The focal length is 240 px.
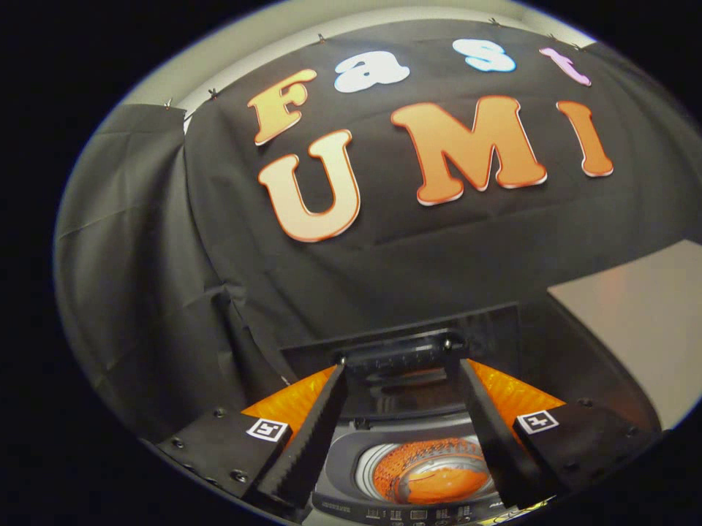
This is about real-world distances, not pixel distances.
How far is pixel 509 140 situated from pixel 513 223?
0.886 feet

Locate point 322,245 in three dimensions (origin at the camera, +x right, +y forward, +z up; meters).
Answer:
(-0.080, 0.656, 0.054)

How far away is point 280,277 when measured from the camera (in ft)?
2.394

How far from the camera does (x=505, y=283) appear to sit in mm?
510

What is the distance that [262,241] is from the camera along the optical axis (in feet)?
2.388

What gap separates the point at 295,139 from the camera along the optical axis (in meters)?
0.622

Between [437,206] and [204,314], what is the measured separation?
79.2 cm

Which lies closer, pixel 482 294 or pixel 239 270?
pixel 482 294

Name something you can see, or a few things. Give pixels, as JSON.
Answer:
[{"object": "washing machine", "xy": [365, 479]}, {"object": "dark lid", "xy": [404, 354]}, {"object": "pale wall", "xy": [649, 321]}, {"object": "black cloth wall", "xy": [145, 292]}]

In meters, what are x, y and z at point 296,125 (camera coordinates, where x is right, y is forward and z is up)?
(-0.202, 0.612, 0.496)

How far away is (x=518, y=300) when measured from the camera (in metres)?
0.502

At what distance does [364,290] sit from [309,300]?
18.4 centimetres

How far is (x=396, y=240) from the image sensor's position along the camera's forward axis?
0.586m

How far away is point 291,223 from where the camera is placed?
2.220 ft

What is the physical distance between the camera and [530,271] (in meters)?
0.482

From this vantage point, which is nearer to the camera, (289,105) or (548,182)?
(548,182)

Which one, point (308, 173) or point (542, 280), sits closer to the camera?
point (542, 280)

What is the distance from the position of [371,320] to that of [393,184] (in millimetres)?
429
